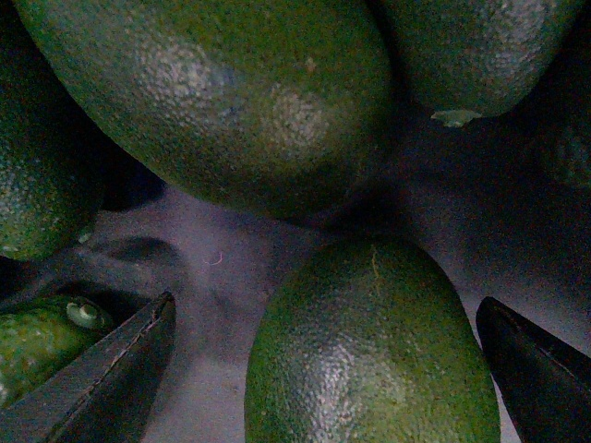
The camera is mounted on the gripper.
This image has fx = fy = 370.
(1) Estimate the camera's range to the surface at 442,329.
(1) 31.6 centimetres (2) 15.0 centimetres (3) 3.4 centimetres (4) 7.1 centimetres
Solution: (4)
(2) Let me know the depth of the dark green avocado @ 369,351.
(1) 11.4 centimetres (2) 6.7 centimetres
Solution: (2)
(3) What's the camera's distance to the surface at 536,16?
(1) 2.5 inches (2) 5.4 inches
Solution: (1)
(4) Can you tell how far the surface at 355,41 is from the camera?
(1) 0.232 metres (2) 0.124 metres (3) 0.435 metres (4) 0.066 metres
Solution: (4)
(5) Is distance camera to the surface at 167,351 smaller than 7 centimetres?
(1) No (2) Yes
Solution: (1)
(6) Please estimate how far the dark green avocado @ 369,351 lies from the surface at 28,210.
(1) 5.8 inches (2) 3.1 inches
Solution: (2)
